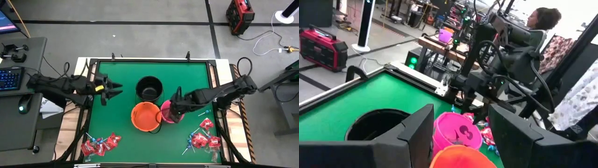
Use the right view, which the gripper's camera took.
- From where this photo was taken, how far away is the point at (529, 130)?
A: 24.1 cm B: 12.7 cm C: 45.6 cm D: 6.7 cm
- D
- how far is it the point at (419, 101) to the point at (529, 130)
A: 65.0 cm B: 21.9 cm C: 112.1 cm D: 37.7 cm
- A
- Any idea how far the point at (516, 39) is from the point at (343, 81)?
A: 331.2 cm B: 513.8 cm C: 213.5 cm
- C
